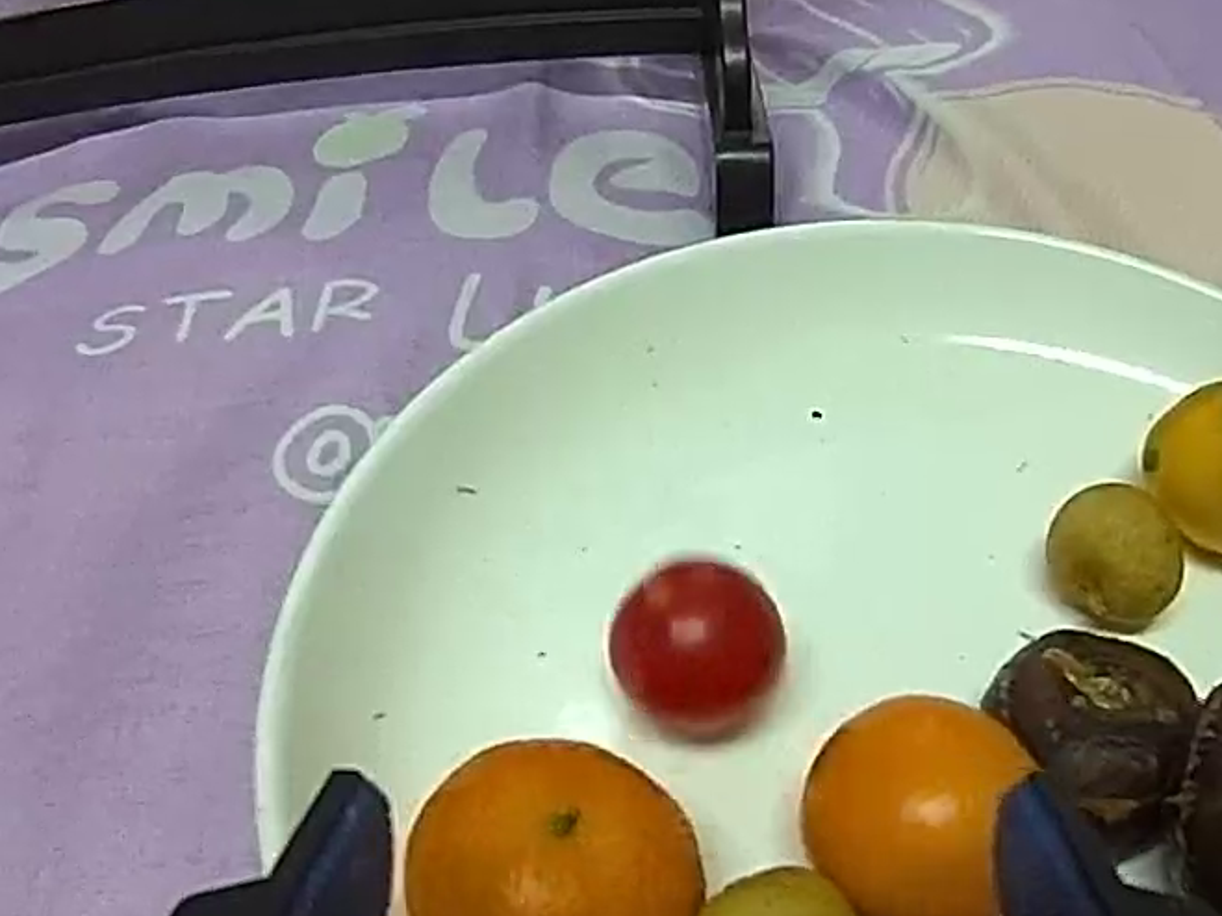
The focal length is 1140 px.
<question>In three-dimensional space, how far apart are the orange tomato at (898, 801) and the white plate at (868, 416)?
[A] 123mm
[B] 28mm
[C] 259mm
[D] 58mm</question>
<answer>[A] 123mm</answer>
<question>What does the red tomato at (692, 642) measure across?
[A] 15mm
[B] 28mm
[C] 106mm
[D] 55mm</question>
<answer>[B] 28mm</answer>
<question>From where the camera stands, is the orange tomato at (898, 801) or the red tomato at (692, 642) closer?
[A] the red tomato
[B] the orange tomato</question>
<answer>[B] the orange tomato</answer>
